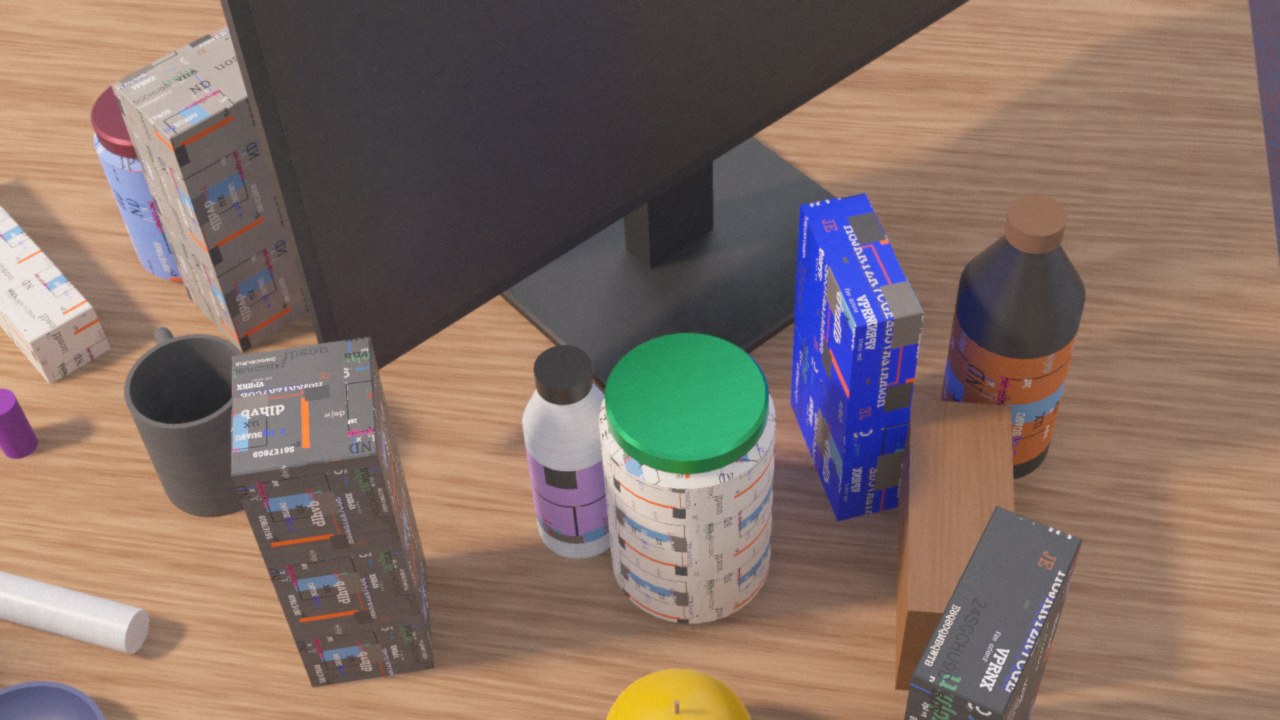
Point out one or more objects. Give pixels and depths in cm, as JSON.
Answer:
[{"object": "mug", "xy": [182, 397], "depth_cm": 97.9}, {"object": "bottle", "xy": [567, 454], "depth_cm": 86.6}]

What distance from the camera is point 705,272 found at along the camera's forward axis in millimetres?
1068

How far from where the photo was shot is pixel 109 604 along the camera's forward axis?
904 mm

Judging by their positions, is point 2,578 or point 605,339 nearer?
point 2,578

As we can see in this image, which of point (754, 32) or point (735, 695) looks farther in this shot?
point (754, 32)

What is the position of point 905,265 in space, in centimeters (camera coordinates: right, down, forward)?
(17.4, -6.2, 107.8)

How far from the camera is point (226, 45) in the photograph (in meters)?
0.962

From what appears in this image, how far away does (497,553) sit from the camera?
945mm

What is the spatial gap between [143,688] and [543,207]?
1.131ft

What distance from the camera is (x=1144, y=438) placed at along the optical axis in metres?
0.980

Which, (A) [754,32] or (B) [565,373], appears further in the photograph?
(A) [754,32]

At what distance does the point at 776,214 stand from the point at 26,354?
0.493 meters

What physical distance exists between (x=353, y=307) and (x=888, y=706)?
0.355 metres

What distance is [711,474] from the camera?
0.807 meters

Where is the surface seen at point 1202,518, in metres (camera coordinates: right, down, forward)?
(0.321, 0.091, 0.941)

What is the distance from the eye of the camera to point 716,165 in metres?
1.132

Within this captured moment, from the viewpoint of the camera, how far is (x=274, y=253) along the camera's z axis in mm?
1018

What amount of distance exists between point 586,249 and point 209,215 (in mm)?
248
